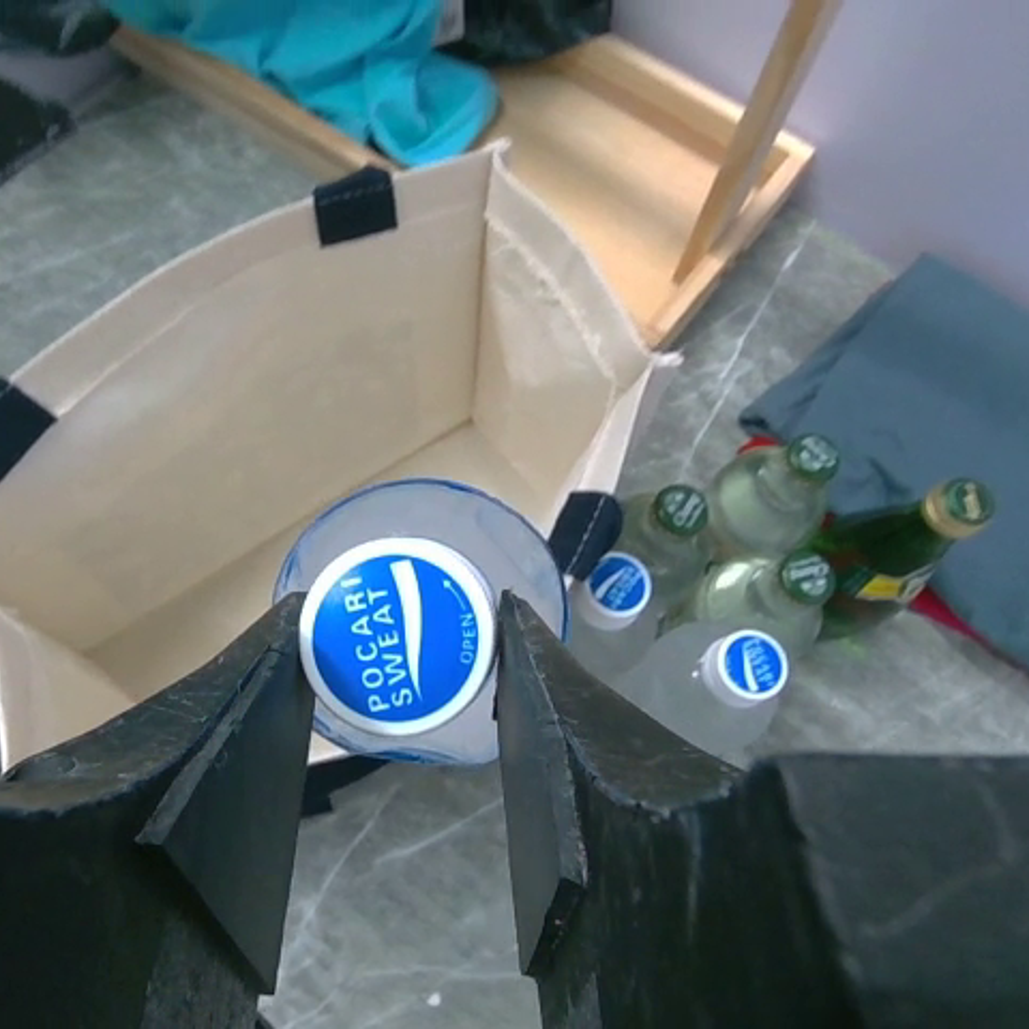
Query: If the camera panned left, would the canvas bag at column 110, row 502's distance from the centre of the view grow?
Result: no
Query: Suppose the canvas bag at column 110, row 502 moved straight down the image without any sideways drift. Would it end up in the right half of the frame?
Result: no
Query: Is a leftward move in the image the correct choice for getting from the Pocari Sweat bottle cap at column 397, row 620 to the beverage at column 886, row 552?
Result: no
Query: If the column index for the beverage at column 886, row 552 were accidentally copied from the Pocari Sweat bottle cap at column 397, row 620, would it be too small or too large, with columns numbered left to right?
Result: too small
Query: If a flash went off at the camera, which object would its light reach last, the Pocari Sweat bottle cap at column 397, row 620 or the beverage at column 886, row 552?
Result: the beverage
